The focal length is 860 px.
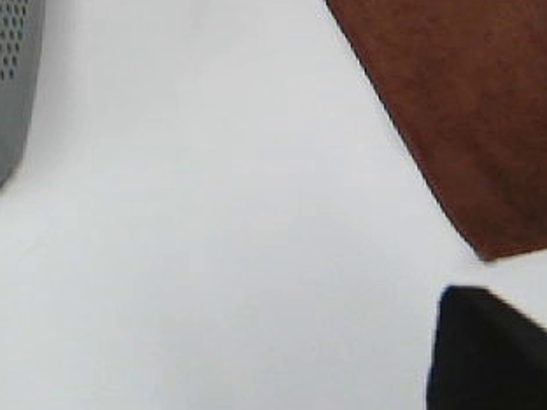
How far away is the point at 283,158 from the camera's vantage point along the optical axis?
1.496 feet

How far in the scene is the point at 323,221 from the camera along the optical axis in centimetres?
43.2

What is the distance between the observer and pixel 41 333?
16.22 inches

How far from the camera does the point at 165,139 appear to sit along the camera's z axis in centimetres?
47.1

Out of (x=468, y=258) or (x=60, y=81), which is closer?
(x=468, y=258)

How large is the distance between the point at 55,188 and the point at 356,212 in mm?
161

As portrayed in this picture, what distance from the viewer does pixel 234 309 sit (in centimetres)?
40.9

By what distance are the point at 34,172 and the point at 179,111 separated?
88 mm

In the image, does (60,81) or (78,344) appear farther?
(60,81)

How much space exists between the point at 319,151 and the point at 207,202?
6.4cm

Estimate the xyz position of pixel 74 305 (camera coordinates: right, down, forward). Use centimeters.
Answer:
(-9.6, 4.9, 41.9)

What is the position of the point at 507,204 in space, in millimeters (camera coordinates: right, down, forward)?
(108, -1, 425)

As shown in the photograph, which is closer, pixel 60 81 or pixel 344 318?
pixel 344 318

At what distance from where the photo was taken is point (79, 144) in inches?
18.74

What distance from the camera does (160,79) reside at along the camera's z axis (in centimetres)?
49.7

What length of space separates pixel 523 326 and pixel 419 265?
1.002 ft

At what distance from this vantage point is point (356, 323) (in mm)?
400

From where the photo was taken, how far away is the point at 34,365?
0.403 m

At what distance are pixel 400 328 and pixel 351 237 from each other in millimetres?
51

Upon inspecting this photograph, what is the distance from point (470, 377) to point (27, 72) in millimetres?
423

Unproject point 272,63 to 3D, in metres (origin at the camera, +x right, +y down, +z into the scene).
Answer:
(0.000, -0.081, 0.494)
